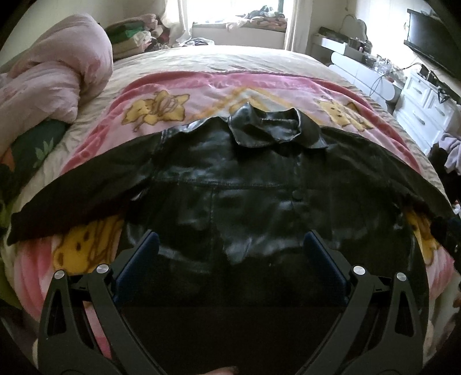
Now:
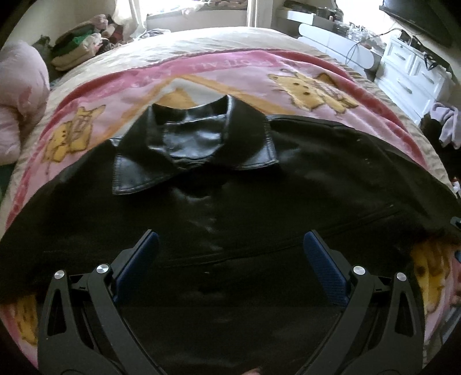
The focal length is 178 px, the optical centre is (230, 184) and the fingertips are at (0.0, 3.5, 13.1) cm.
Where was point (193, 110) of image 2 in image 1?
[270, 113]
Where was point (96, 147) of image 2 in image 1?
[207, 119]
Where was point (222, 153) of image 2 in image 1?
[298, 138]
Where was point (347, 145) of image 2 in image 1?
[363, 147]
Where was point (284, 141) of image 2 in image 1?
[328, 139]
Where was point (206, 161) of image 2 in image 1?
[291, 140]
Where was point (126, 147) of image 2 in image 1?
[237, 123]
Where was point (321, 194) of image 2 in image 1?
[348, 167]
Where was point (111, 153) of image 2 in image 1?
[223, 125]
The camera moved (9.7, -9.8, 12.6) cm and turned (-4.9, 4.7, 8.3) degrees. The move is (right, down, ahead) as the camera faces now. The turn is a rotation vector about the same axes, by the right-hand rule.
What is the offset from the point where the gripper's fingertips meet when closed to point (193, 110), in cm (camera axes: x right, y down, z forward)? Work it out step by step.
Match in image 1: (270, 113)
Lens distortion: too large to triangulate
Depth by eye ≈ 26.1 cm
Right of the camera ≈ -5.8 cm
Down from the camera ≈ -11.7 cm
Offset = (right, down, depth) − fingertips = (-5.8, -11.7, 26.1) − (0.0, 3.5, 13.1) = (-5.8, -15.2, 13.0) cm
If I closed now, would that point be between the fingertips? no
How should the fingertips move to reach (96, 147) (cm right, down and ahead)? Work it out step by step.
Match in image 1: (207, 119)
Lens distortion: too large to triangulate
Depth by eye ≈ 19.1 cm
Right of the camera ≈ -18.4 cm
Down from the camera ≈ -5.1 cm
Offset = (right, down, depth) − fingertips = (-18.4, -5.1, 19.1) − (0.0, 3.5, 13.1) = (-18.4, -8.6, 6.0) cm
If I closed now, would that point be between the fingertips? no
